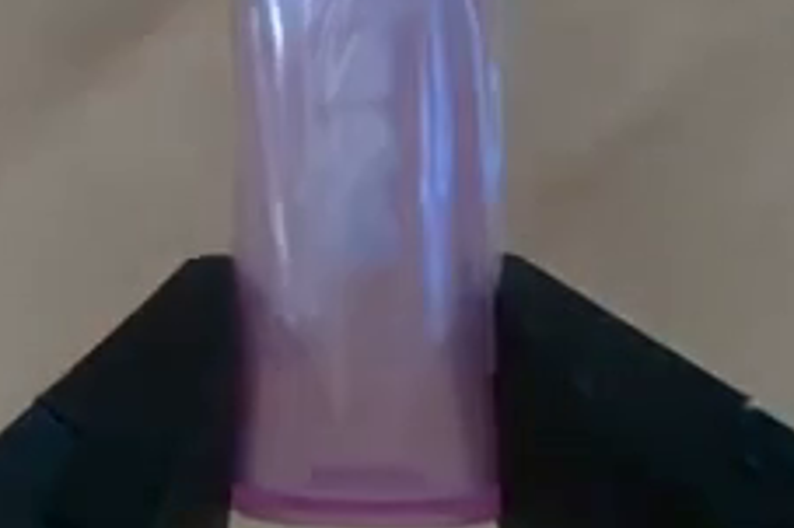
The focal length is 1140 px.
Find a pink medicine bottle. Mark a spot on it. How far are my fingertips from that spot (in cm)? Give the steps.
Where the fingertips would meet: at (366, 293), depth ≈ 10.9 cm
Pink medicine bottle: at (362, 141), depth ≈ 9.4 cm
Forward = object depth − fingertip depth = 9.4 − 10.9 = -1.5 cm
Right of the fingertips ≈ -0.2 cm
Down from the fingertips ≈ -1.5 cm
Distance = √(forward² + right² + down²) = √((-1.5)² + (-0.2)² + (-1.5)²) = 2.1 cm
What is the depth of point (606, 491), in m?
0.071
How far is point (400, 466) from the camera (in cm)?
8.9
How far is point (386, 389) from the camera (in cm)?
9.0
